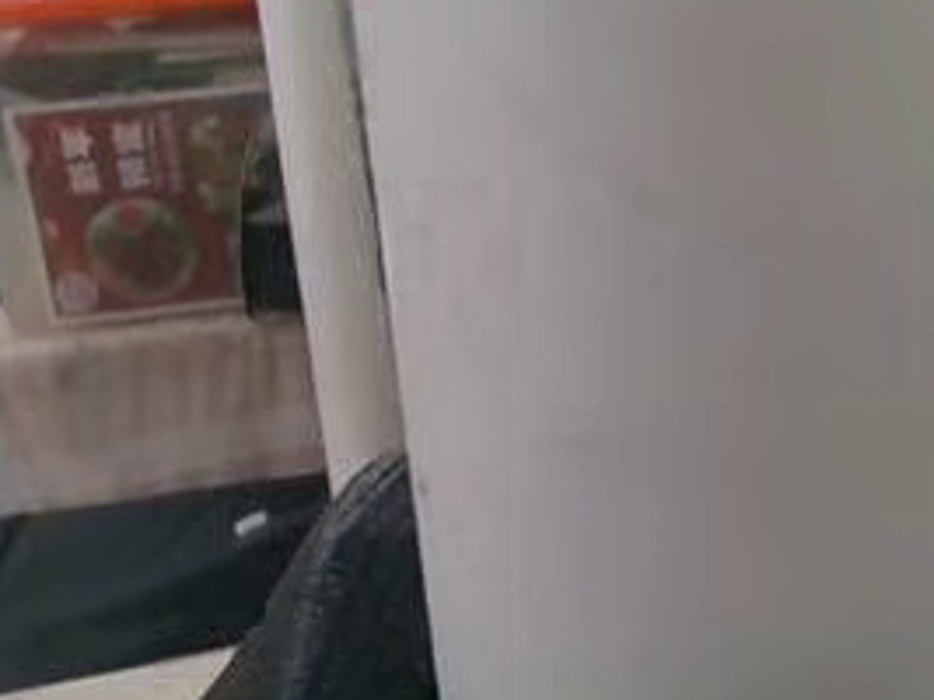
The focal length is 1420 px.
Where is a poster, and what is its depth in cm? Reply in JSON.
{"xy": [131, 180], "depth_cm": 120.6}
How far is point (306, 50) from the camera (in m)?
0.49
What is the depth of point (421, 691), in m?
0.07
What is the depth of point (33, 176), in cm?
119.8
